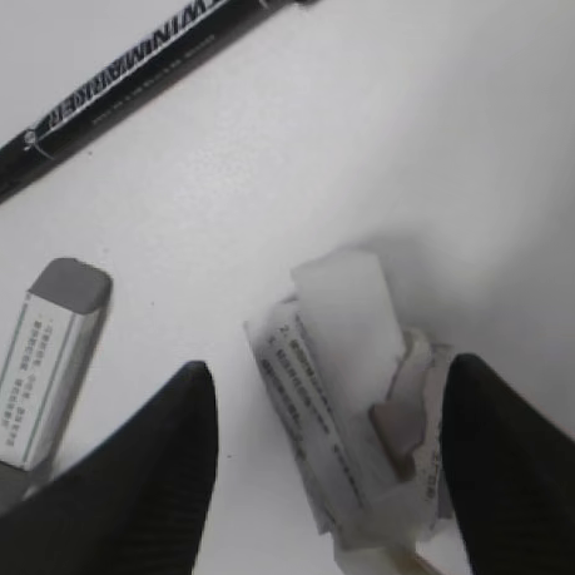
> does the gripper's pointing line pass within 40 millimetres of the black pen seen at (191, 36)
no
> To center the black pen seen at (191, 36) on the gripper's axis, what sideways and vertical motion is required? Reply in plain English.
To line the gripper up with the black pen seen at (191, 36) in its own frame, it should move 30 millimetres to the left and 65 millimetres up.
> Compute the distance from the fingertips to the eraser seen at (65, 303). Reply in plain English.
The fingertips are 73 millimetres from the eraser seen at (65, 303).
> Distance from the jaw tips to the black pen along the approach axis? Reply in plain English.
49 millimetres ahead.
